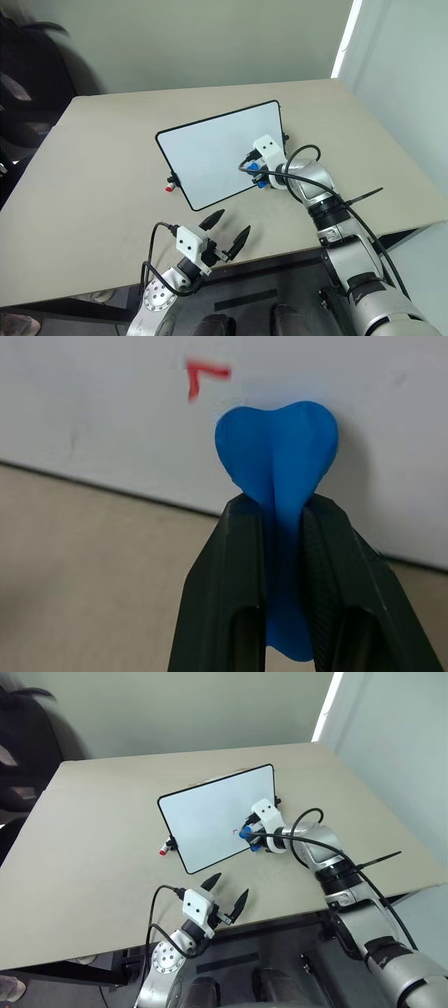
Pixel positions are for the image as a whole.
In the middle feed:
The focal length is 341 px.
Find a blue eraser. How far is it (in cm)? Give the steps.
Location: (278, 448)
Edges: (276, 409), (276, 648)
Apparent span = 648 - 409 = 239 px
Actual span ≈ 6.4 cm
Depth = focal length × actual span / apparent span = 341 × 6.4 / 239 = 9.1 cm
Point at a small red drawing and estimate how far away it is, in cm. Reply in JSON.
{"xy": [193, 369], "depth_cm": 10.4}
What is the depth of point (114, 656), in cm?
14.2
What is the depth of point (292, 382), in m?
0.098
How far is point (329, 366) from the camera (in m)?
0.092
